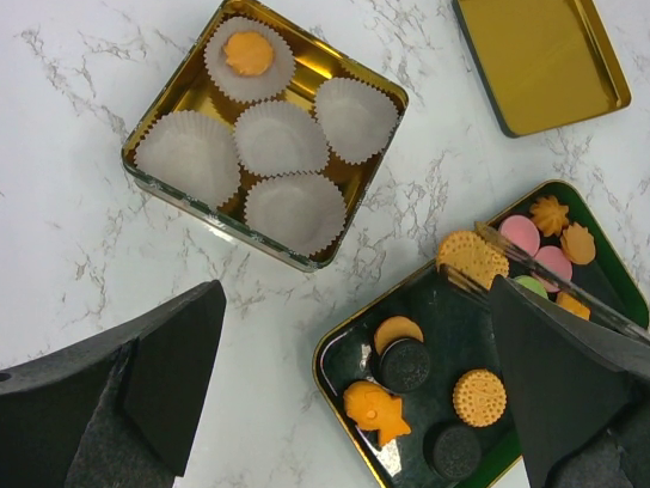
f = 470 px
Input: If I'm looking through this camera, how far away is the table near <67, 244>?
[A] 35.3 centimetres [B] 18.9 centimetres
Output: A
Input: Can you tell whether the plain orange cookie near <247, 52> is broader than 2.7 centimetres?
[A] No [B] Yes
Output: B
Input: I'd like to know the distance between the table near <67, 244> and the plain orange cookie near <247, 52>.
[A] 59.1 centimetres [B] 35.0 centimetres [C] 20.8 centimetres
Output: C
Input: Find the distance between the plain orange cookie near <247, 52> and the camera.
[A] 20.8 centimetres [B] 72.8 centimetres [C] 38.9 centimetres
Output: C
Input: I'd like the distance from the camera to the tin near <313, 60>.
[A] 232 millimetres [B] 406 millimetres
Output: B
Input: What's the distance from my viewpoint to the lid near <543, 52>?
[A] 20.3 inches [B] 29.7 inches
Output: A
